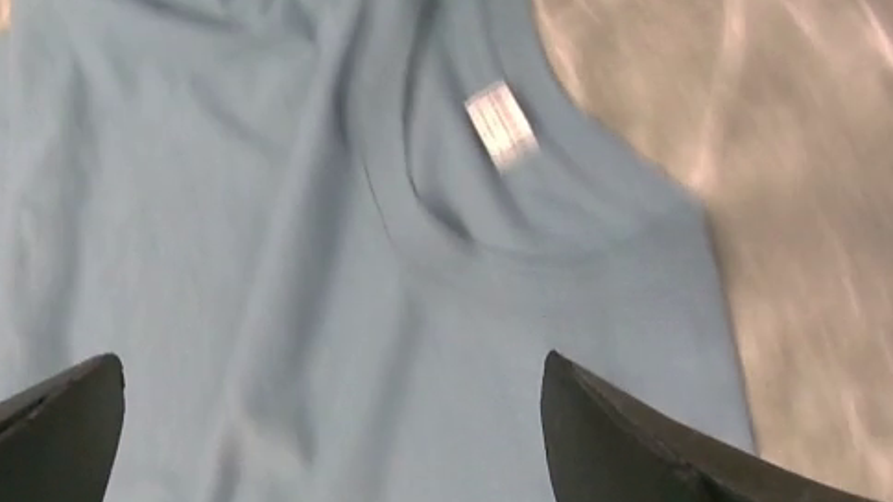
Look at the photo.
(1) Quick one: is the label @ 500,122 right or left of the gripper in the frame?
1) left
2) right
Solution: 2)
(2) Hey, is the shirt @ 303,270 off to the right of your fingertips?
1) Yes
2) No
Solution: 2)
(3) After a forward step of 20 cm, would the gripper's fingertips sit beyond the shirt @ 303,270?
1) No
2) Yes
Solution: 2)
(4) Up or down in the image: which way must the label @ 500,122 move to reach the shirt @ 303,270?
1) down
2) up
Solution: 1)
